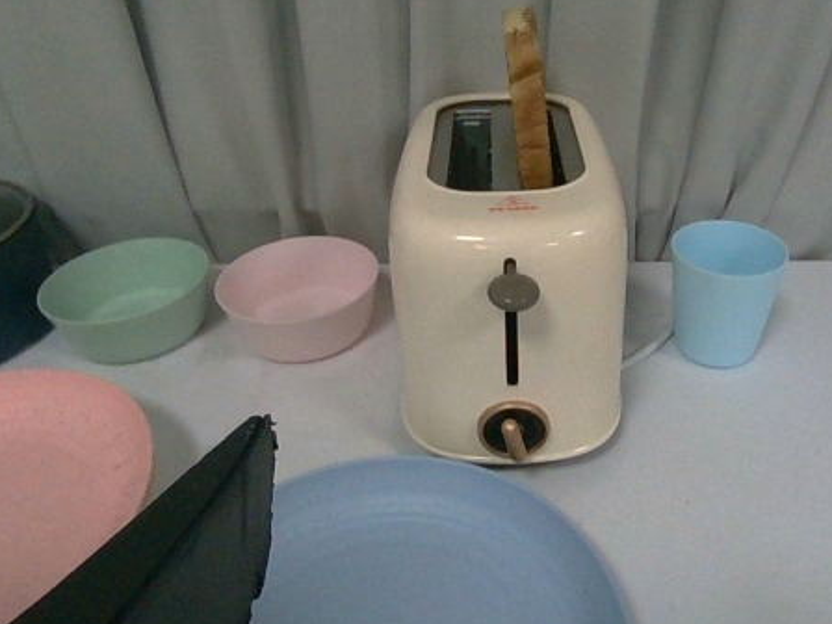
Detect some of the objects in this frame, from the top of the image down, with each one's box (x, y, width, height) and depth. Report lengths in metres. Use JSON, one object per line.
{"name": "bread slice", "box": [503, 6, 50, 183], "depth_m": 0.404}
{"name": "cream toaster", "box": [390, 95, 238, 369], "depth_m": 0.349}
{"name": "light blue cup", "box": [670, 219, 119, 149], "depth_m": 0.468}
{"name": "pink bowl", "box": [215, 236, 164, 126], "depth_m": 0.594}
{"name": "green bowl", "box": [37, 238, 173, 126], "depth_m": 0.591}

